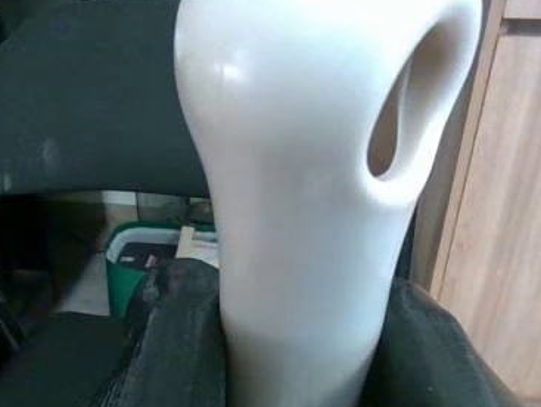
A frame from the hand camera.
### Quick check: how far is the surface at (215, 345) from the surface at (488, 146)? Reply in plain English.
The direct distance between the surface at (215, 345) and the surface at (488, 146) works out to 0.805 m.

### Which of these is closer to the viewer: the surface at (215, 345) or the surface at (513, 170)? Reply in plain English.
Of the surface at (215, 345) and the surface at (513, 170), the camera is closer to the surface at (215, 345).

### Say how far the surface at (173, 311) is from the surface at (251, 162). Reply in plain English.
The actual distance between the surface at (173, 311) and the surface at (251, 162) is close to 0.023 m.

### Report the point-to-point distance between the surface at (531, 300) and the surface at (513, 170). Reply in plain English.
Going straight from the surface at (531, 300) to the surface at (513, 170) covers 0.223 m.

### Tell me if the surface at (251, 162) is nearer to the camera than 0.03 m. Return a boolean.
false

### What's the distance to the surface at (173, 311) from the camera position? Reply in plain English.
The camera's distance to the surface at (173, 311) comes out to 0.073 m.

